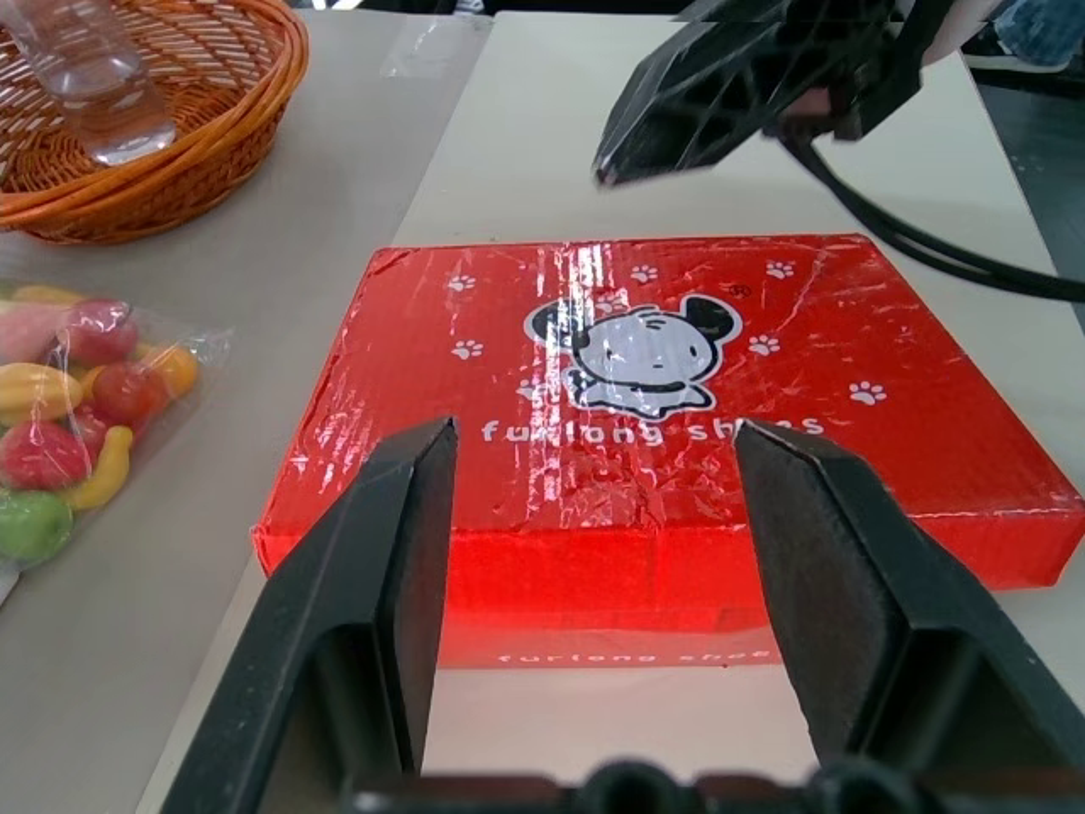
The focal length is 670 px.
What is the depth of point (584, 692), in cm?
22.7
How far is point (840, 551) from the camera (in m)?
0.070
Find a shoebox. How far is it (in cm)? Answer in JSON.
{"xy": [597, 368], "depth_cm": 21.5}
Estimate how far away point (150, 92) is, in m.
0.417
